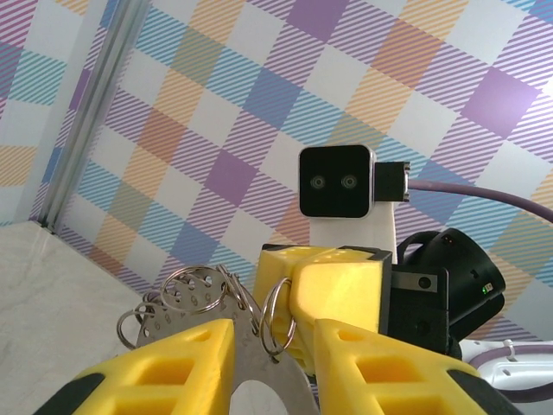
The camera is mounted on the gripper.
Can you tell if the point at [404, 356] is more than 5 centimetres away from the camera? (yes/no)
Yes.

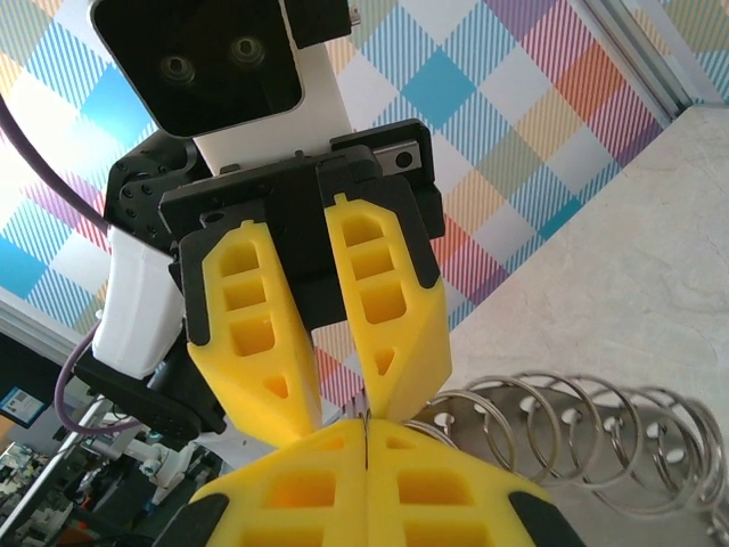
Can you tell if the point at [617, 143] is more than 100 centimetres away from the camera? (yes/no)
No.

